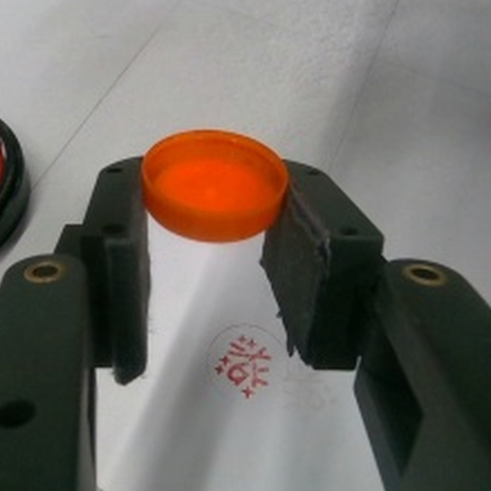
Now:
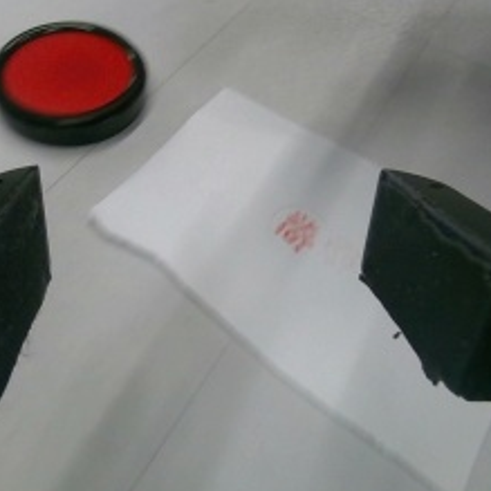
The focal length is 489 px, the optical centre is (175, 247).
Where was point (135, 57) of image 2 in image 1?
[4, 137]
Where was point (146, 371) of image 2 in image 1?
out of view
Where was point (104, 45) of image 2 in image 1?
out of view
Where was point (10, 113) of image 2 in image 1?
out of view
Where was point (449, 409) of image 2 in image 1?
out of view
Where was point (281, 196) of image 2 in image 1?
[218, 311]
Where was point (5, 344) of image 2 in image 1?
on the gripper
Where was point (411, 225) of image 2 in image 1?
on the gripper
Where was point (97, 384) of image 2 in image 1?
out of view
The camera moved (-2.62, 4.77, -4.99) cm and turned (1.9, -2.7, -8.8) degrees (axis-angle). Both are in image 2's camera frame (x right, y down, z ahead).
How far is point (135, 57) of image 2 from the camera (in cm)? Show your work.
Same point in image 1: (4, 137)
Lens distortion: small
Without the rotation = (4, 137) rotated by (-1.9, 2.7, 8.8) degrees = (48, 133)
Parallax in x = 48 − 135 = -87 px
Pixels from centre = 48 − 175 = -127 px
Depth = (focal length × move right − pixels from centre × move ahead) ÷ parallax = (489 × (-2.62) − (-127) × (-4.99)) ÷ (-87) = (-1281.18 − 633.73) ÷ (-87) = -1914.91 ÷ (-87) = 22.0 cm
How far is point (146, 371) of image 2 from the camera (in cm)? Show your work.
Same point in image 1: out of view, so can't triangulate
Estimated depth ≈ 15.8 cm
